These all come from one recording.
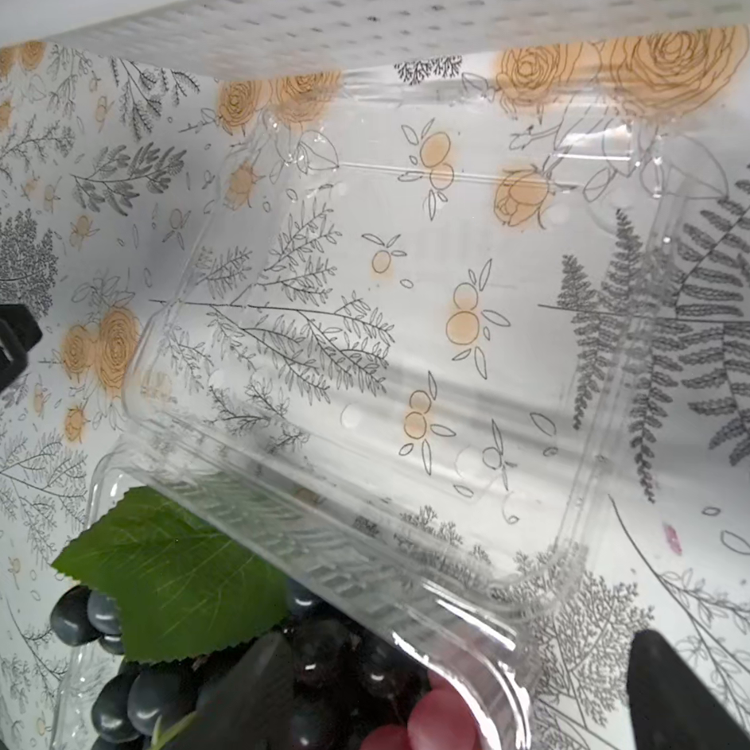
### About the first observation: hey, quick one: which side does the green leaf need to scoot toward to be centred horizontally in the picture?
right

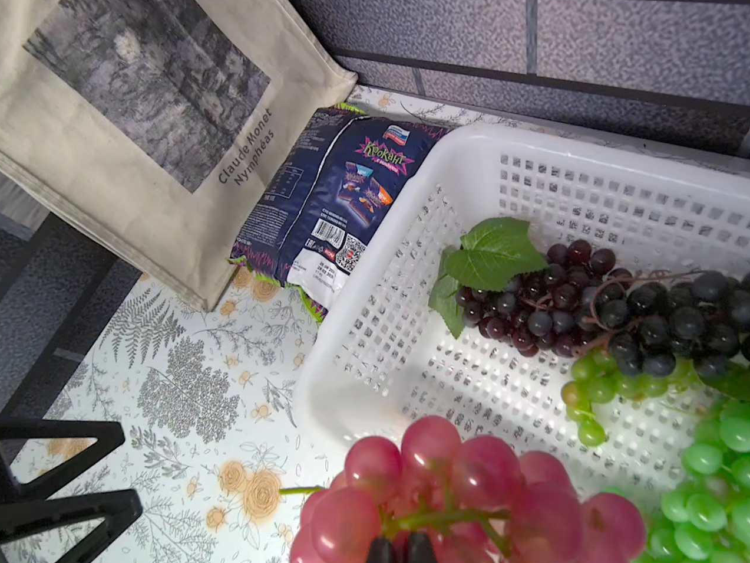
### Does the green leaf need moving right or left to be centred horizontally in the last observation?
left

